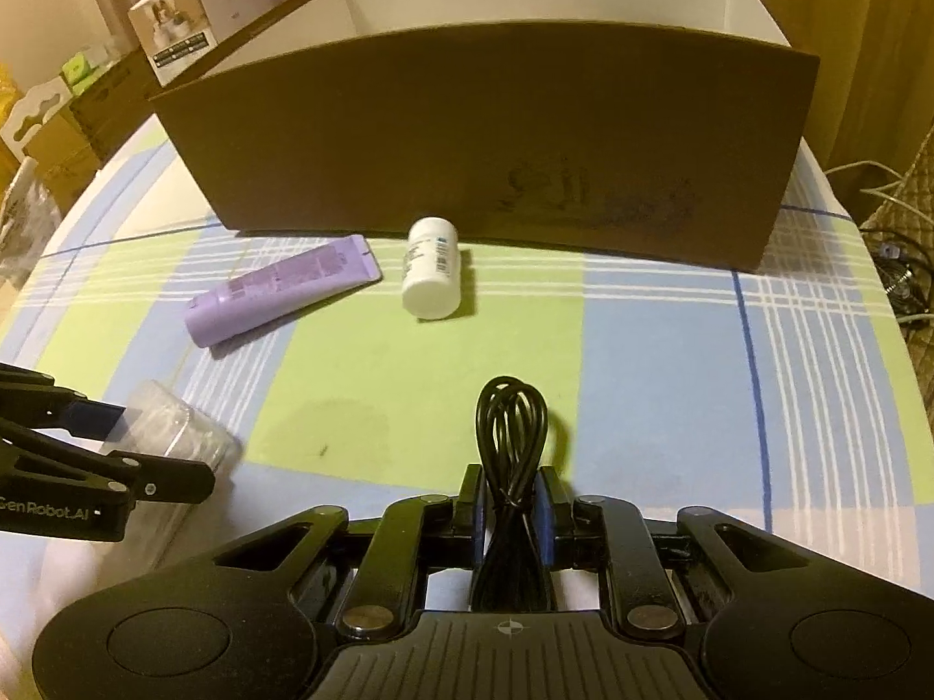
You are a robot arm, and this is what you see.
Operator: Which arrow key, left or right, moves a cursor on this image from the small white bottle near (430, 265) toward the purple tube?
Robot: Left.
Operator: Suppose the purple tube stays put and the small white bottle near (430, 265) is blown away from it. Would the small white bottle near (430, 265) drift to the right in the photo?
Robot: Yes.
